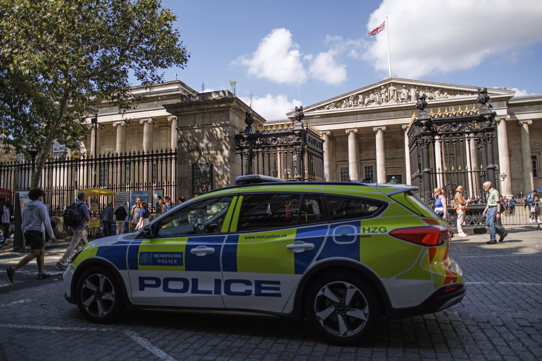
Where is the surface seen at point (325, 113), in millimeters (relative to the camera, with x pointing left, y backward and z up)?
(-6349, -44031, 7918)

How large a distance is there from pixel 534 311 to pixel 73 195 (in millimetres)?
16175

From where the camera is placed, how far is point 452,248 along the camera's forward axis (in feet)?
32.9

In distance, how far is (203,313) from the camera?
157 inches

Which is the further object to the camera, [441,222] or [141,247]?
[141,247]

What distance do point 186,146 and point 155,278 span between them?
24.1 feet

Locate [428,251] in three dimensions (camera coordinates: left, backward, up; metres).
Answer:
(-1.37, -3.25, -0.62)

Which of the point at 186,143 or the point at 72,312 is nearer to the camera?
the point at 72,312

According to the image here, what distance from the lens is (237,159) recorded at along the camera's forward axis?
11.1 metres

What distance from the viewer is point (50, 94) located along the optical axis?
46.4ft

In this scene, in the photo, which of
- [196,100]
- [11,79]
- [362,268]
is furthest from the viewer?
[11,79]

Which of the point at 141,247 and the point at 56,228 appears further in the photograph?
the point at 56,228

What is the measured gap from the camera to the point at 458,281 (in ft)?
11.1

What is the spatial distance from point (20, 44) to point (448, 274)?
1404 centimetres

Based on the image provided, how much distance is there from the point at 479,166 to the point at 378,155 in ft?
97.1

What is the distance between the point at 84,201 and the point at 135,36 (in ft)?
23.8

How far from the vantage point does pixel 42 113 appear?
47.9 feet

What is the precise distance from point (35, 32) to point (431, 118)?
13.4 metres

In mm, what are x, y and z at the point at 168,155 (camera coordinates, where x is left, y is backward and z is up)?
(3434, -12609, 839)

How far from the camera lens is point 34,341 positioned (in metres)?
3.76

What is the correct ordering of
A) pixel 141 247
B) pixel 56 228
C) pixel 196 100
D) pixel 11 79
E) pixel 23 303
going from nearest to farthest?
pixel 141 247, pixel 23 303, pixel 196 100, pixel 11 79, pixel 56 228

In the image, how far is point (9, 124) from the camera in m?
15.1

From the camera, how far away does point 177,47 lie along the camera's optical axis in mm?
14984
